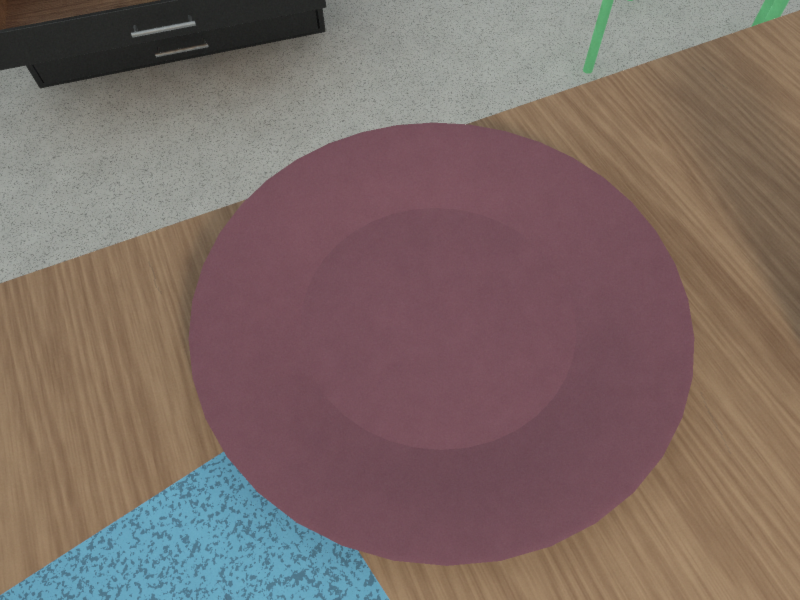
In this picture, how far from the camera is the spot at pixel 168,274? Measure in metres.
Somewhere near 0.369 m.

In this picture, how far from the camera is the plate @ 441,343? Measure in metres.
Somewhere near 0.339 m.

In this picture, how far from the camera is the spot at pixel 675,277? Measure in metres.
Somewhere near 0.338 m.

